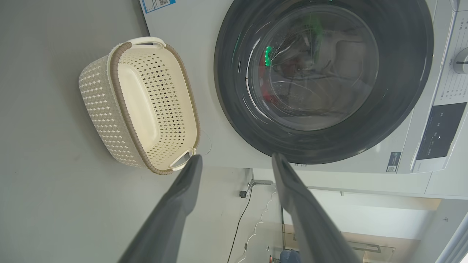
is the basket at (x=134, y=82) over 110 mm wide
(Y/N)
Y

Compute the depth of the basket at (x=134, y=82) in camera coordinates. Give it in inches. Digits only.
19.0

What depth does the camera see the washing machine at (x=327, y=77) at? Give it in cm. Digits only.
45.1

